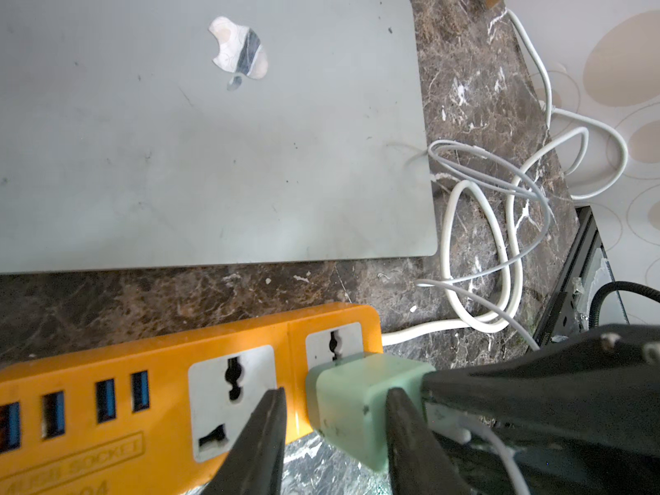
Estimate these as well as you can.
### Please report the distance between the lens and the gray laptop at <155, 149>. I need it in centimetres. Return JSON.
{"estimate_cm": 12.2}

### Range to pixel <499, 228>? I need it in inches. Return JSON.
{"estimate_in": 11.5}

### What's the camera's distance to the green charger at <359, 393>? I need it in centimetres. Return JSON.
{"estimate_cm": 9.4}

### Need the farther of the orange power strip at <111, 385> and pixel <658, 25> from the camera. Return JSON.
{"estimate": "pixel <658, 25>"}

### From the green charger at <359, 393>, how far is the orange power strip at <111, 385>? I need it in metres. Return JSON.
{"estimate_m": 0.082}

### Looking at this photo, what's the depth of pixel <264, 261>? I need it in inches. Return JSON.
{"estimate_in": 5.6}

